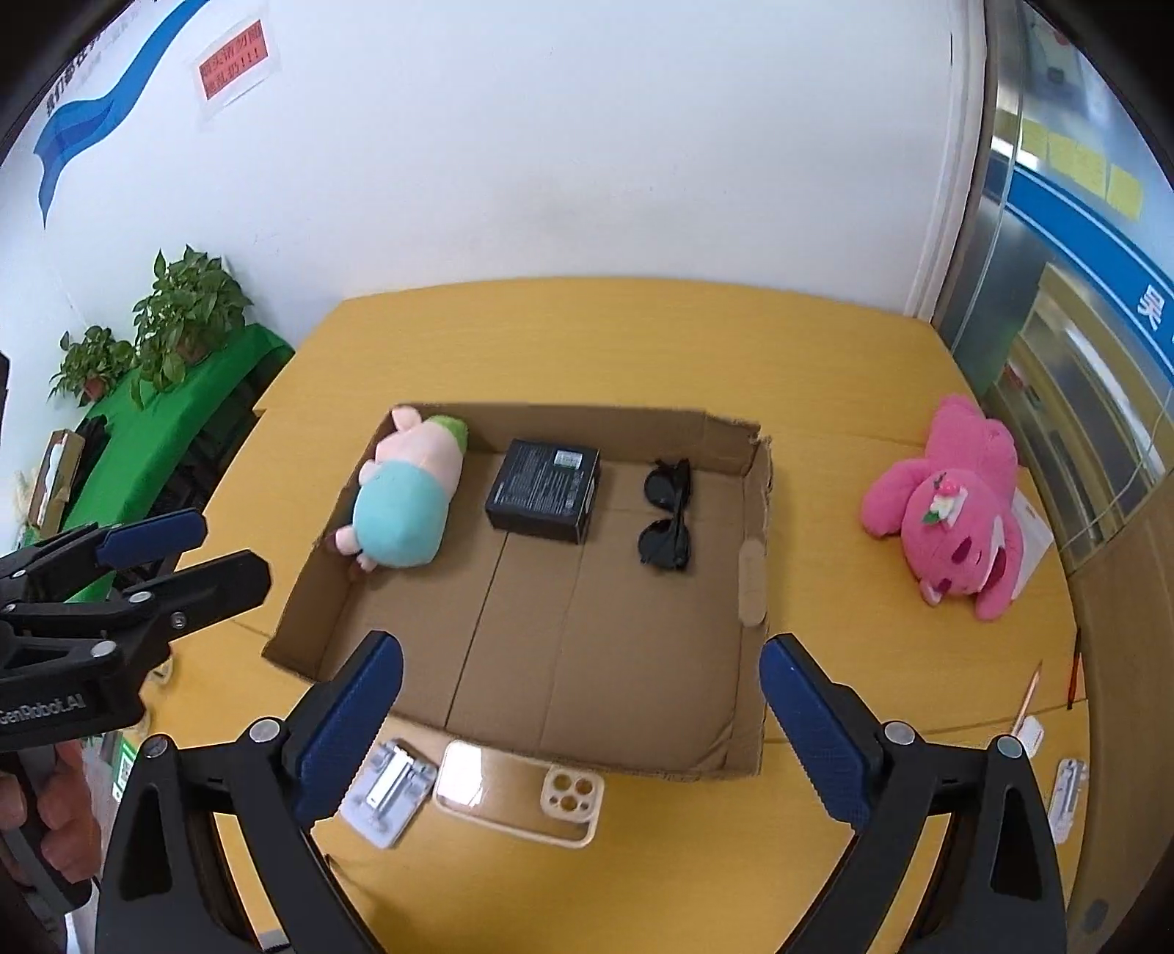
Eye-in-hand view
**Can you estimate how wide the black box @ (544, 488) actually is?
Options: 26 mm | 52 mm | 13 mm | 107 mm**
107 mm

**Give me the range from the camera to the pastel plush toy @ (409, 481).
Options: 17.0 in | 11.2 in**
17.0 in

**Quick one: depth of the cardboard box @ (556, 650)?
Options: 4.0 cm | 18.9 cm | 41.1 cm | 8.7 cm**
41.1 cm

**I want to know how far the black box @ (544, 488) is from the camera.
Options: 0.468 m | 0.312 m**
0.468 m

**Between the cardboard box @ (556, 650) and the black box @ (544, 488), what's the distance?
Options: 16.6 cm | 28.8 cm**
16.6 cm

